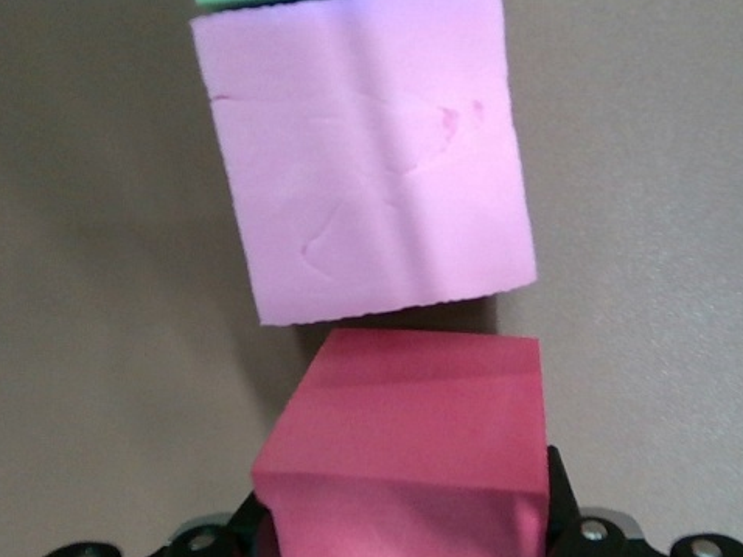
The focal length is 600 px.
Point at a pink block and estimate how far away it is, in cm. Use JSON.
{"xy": [359, 105], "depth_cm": 12.0}
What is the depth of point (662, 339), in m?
0.20
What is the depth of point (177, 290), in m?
0.20
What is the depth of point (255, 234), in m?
0.12
